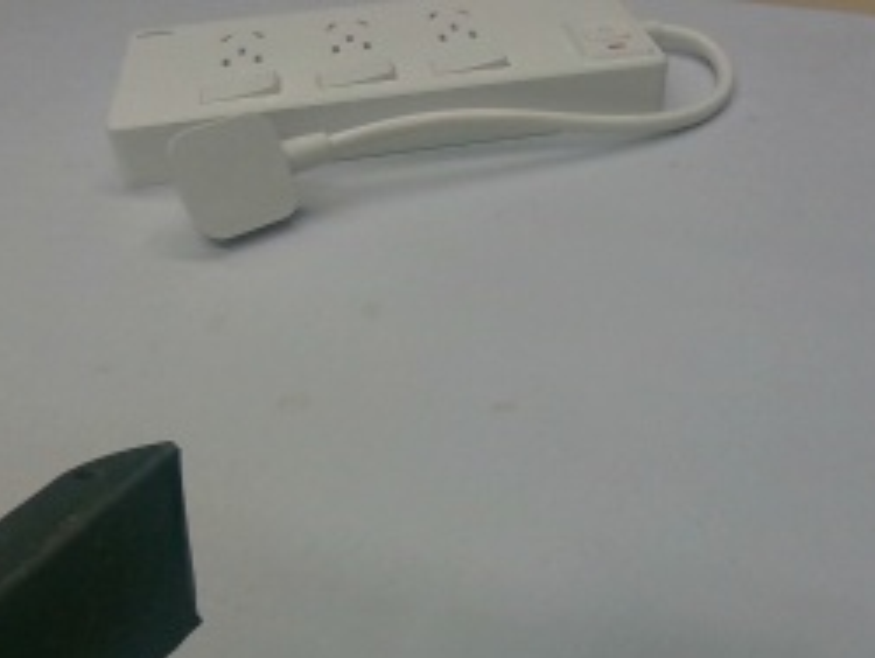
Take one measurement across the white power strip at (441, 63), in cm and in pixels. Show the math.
True size: about 20.9 cm
Endpoints: (110, 112), (647, 34)
Size in pixels = sqrt((647 - 110)^2 + (112 - 34)^2) = 543 px
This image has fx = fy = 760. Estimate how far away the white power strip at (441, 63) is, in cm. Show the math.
Distance from the camera = focal length * true size / size in pixels = 760 * 20.9 / 543 = 29.3 cm
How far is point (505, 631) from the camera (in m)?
0.17
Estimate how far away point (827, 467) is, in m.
0.19
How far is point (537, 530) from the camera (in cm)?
18.3
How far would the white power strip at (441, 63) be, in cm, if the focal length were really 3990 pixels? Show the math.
Distance from the camera = focal length * true size / size in pixels = 3990 * 20.9 / 543 = 153.6 cm
